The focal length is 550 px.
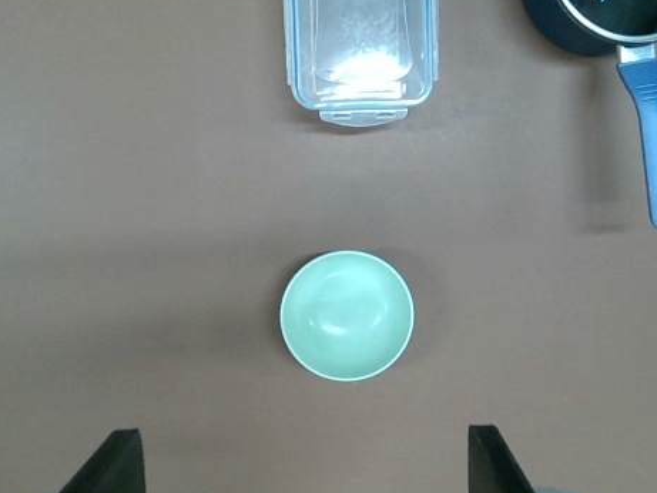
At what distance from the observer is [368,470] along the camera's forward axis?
0.630 meters

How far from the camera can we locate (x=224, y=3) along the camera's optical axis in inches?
21.98

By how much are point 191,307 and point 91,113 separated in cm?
22.8

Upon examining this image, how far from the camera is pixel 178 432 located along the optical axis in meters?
0.622

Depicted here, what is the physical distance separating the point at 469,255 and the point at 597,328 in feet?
0.553

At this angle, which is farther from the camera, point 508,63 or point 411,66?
point 508,63

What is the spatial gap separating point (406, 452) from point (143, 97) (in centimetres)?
48.2

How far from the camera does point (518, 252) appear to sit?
59.6cm

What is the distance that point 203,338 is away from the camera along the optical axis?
60.8 cm

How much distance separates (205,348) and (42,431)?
207 millimetres

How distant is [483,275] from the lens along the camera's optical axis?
0.600 m

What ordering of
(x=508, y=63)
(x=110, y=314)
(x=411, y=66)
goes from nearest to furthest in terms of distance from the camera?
(x=411, y=66) → (x=508, y=63) → (x=110, y=314)

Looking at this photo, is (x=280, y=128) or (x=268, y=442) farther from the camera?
(x=268, y=442)

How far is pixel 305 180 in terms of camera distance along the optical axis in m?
0.585

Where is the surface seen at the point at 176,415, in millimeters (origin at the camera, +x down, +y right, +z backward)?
(188, -169, -620)

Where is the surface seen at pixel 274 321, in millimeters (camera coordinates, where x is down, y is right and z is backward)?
(81, -59, -606)

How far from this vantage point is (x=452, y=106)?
574mm

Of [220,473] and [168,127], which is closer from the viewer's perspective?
[168,127]

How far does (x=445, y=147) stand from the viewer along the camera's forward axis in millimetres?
580

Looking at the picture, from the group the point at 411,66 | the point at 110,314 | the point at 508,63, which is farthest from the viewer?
the point at 110,314

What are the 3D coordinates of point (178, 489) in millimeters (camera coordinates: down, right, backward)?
(275, -169, -631)

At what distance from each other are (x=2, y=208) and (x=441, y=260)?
1.545ft

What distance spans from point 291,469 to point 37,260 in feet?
1.184
